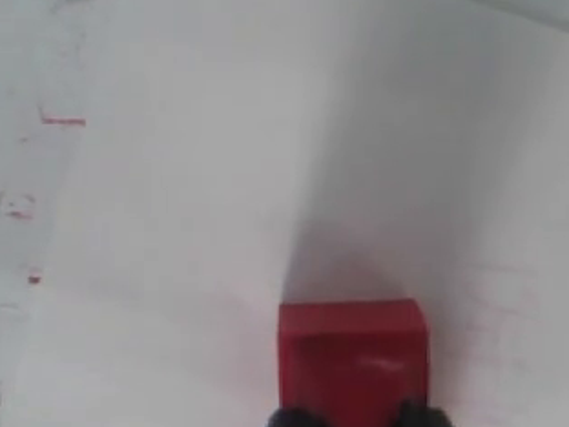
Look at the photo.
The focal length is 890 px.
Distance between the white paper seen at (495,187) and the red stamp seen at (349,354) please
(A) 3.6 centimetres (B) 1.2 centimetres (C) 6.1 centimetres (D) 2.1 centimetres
A
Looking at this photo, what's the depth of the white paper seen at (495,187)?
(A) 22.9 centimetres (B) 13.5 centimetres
B
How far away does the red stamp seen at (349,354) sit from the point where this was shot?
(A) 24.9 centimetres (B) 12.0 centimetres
B
